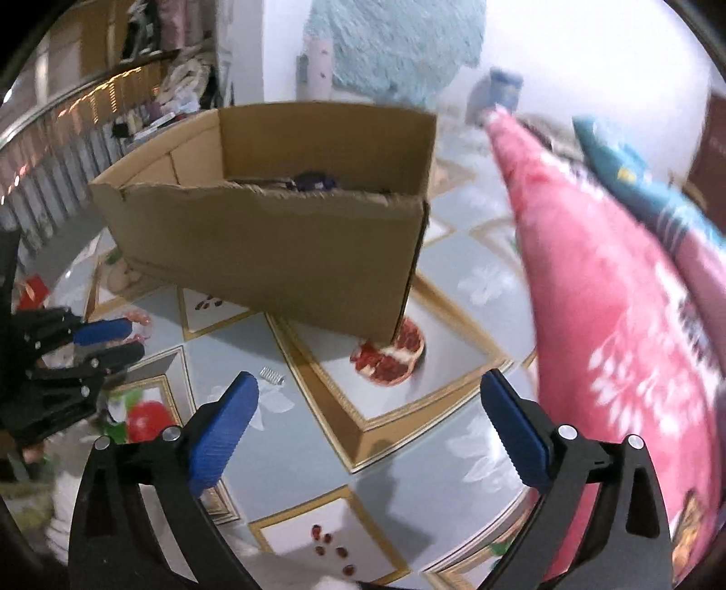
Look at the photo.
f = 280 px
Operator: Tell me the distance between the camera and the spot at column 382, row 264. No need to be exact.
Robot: 5 inches.
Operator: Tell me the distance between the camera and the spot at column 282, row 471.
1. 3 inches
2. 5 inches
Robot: 2
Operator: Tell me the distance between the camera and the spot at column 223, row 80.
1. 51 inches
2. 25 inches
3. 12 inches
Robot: 1
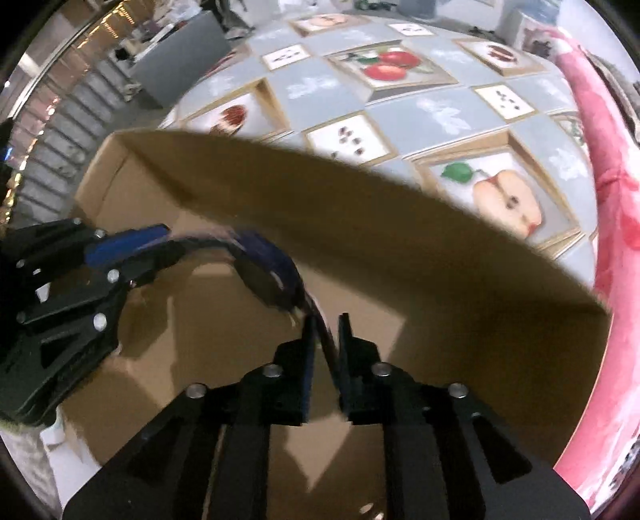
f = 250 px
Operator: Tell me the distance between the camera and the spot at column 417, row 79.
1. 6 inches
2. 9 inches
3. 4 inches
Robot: 2
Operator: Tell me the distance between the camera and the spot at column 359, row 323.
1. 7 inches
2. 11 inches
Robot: 1
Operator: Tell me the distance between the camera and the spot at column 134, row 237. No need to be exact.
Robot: 5 inches.
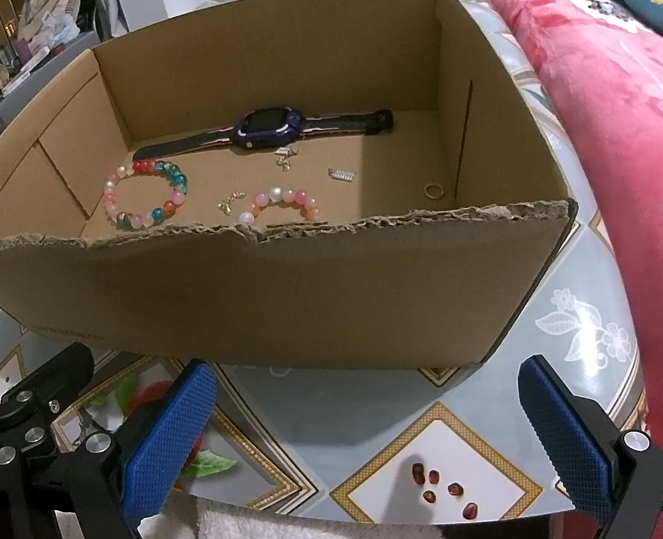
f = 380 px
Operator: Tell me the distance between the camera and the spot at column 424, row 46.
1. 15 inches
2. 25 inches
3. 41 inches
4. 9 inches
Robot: 4
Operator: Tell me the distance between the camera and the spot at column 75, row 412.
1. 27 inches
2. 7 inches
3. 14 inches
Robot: 2
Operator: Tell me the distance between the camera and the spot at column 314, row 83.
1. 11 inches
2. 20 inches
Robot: 1
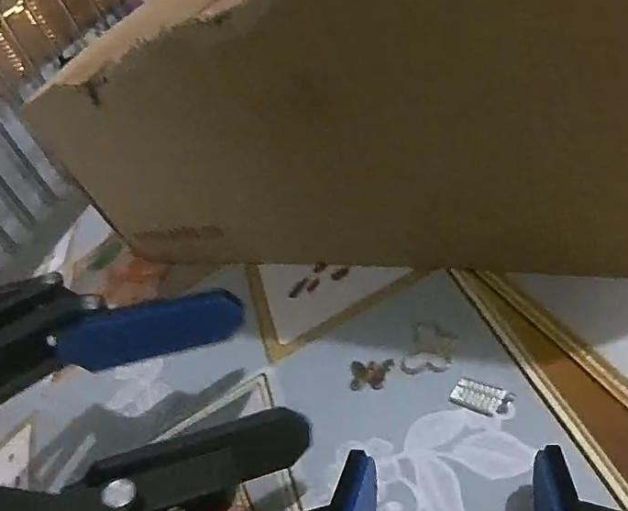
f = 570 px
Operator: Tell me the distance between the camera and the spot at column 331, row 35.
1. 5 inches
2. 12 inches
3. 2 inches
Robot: 1
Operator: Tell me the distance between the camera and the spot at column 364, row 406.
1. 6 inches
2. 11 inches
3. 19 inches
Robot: 1
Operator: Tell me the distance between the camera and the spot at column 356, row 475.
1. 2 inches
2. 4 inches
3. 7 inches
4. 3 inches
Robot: 2
